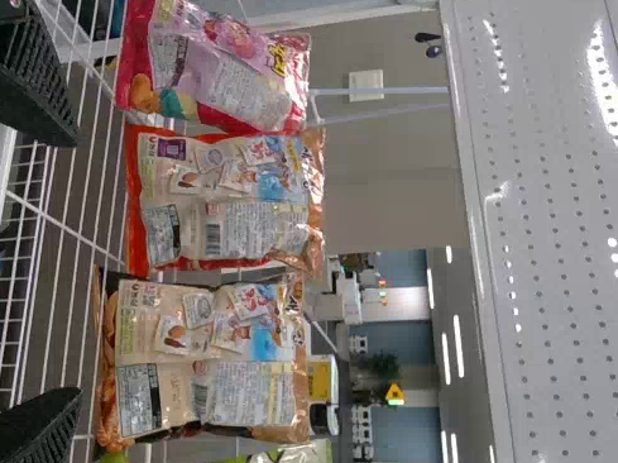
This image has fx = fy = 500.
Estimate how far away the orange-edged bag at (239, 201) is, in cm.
52.1
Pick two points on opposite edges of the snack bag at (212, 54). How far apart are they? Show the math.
Actual span ~ 21.8 cm
Endpoints: (123, 35), (308, 76)
Span in the image = sqrt((308 - 123)**2 + (76 - 35)**2) = 189 px
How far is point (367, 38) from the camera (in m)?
1.821
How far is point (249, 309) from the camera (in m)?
0.479
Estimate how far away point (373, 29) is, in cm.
182.5
